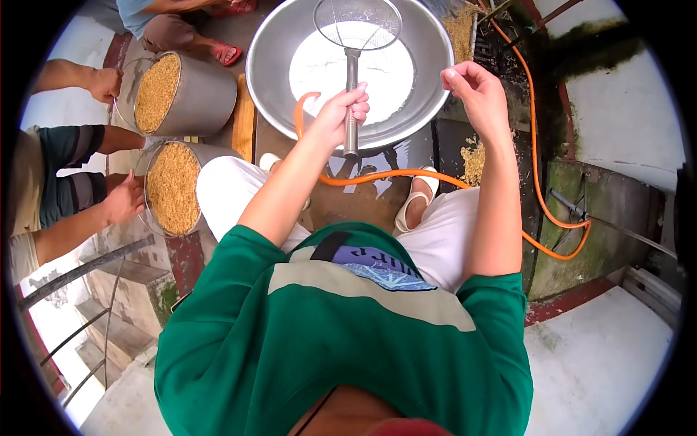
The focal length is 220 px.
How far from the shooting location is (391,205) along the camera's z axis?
0.817 m

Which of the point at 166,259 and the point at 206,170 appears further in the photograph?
the point at 166,259

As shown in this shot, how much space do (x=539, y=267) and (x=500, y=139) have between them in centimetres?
100.1

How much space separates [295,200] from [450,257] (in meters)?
0.277

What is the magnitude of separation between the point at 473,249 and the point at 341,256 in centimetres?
20.5

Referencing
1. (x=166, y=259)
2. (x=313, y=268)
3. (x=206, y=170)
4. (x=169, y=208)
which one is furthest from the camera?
(x=166, y=259)

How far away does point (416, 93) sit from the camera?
66.4cm

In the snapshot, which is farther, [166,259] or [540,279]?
[540,279]

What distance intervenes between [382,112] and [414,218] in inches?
15.29

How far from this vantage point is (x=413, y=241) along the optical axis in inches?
16.38

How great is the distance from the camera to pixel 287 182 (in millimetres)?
328

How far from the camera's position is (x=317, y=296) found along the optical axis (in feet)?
0.699

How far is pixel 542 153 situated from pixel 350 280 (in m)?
1.018

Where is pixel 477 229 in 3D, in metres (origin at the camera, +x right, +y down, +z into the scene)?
(0.185, 0.015, 0.286)

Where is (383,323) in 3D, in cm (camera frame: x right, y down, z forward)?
(3.3, 10.3, 20.5)

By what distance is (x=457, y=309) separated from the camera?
0.791 feet

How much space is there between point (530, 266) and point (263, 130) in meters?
1.348

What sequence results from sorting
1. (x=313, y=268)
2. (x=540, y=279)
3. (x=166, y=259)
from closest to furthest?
1. (x=313, y=268)
2. (x=166, y=259)
3. (x=540, y=279)

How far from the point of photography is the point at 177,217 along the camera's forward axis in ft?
1.698

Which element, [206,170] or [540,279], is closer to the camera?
[206,170]

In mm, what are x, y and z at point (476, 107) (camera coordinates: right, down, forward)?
(149, -131, 207)

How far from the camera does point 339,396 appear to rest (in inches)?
5.57

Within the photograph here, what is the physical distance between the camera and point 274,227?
33.1cm
